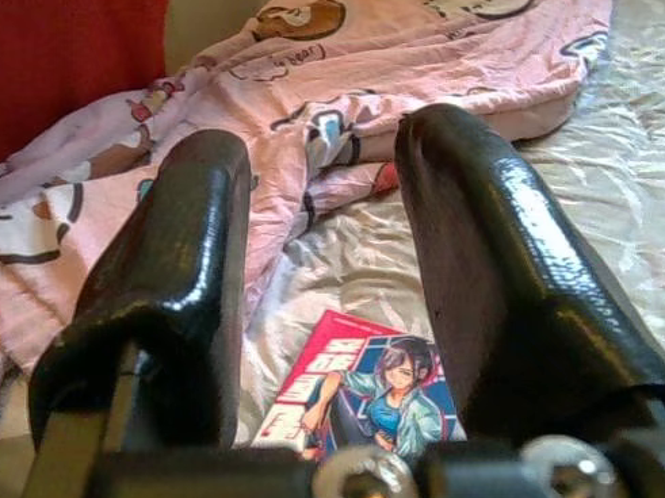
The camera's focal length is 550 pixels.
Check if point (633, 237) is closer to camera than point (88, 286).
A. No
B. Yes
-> A
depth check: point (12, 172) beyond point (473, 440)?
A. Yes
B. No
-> A
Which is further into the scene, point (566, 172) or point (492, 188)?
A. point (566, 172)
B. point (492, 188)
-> A
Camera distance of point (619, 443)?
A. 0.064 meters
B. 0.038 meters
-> A
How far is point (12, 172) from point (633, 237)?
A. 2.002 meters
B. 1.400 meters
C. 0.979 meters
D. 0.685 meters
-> D
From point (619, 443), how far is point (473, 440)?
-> 0.017 meters
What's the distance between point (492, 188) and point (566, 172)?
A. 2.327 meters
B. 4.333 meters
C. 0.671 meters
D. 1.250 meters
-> C
